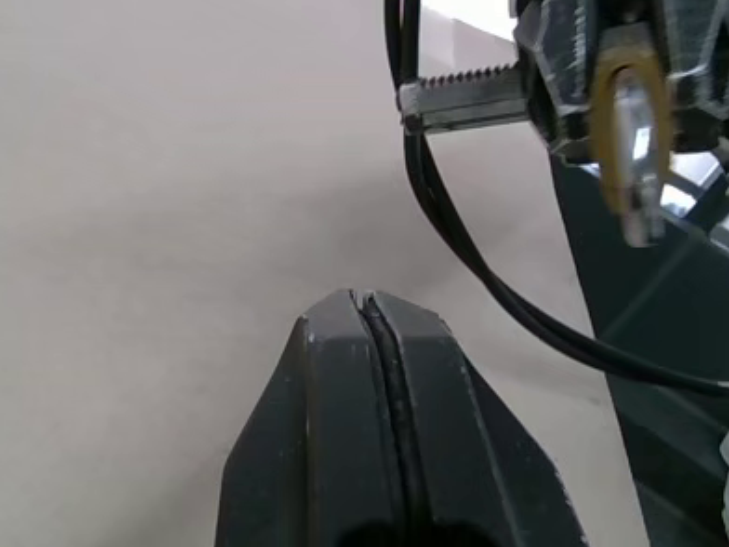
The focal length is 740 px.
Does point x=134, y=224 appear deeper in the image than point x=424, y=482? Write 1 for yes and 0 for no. 1
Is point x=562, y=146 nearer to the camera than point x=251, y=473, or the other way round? Point x=251, y=473.
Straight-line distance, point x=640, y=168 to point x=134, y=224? Approximately 0.196 meters.
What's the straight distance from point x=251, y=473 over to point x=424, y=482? Approximately 0.015 meters.
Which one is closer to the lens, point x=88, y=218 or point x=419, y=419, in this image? Point x=419, y=419.
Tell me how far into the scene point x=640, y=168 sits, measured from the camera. Approximately 0.122 meters.
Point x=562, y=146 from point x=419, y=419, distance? Approximately 0.084 meters.
